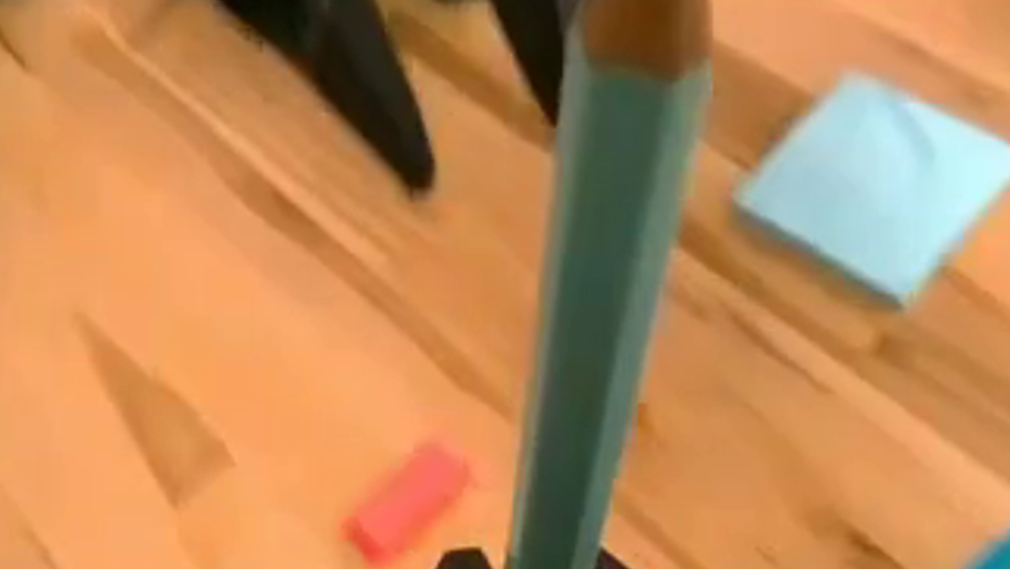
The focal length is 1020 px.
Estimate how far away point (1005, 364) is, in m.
0.344
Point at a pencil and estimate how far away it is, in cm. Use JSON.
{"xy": [639, 45], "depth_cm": 5.6}
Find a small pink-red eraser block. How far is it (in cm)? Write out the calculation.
Pixel: (423, 489)
Opposite edges: (359, 550), (454, 455)
Apparent size = √((454 - 359)² + (550 - 455)²) = 134 px
Actual size ≈ 5.0 cm
Distance = focal length × actual size / apparent size = 1020 × 5.0 / 134 = 38.1 cm
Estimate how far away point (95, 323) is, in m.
0.454
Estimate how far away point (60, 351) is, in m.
0.452
